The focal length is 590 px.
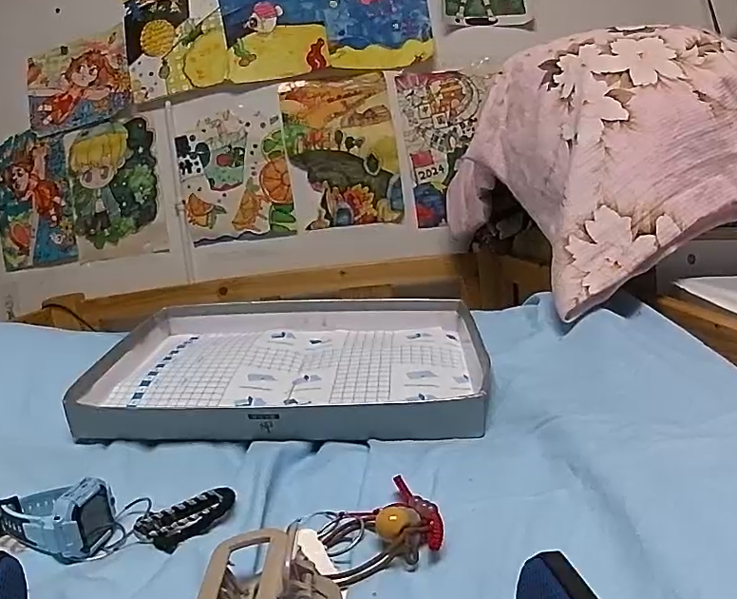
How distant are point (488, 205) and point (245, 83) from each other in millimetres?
673

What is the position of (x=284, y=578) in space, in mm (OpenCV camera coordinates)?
(-32, 113, 217)

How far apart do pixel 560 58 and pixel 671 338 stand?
1.372 feet

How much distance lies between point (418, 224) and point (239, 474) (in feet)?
3.490

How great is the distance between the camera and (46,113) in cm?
131.9

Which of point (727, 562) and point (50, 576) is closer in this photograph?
point (727, 562)

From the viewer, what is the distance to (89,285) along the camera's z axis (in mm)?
1386

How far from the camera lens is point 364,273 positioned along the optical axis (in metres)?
1.336

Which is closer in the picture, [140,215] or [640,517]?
[640,517]

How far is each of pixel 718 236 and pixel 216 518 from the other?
2.081ft

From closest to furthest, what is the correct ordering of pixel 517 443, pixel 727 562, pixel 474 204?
pixel 727 562 < pixel 517 443 < pixel 474 204

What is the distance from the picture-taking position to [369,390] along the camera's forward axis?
491 mm

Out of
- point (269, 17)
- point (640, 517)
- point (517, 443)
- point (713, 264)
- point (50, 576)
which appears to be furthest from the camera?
point (269, 17)

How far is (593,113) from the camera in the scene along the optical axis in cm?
59.1

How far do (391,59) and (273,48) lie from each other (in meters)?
0.280

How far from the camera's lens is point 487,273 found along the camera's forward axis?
129.2 centimetres

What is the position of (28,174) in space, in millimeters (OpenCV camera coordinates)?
(-880, -364, 1343)

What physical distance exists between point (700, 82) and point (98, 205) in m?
1.323

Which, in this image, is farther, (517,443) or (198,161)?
(198,161)

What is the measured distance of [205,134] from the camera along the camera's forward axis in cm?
133.7

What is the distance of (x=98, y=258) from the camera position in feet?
4.512

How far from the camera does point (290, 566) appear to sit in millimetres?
226

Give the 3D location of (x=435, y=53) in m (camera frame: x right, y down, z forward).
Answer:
(0.176, -0.588, 1.311)
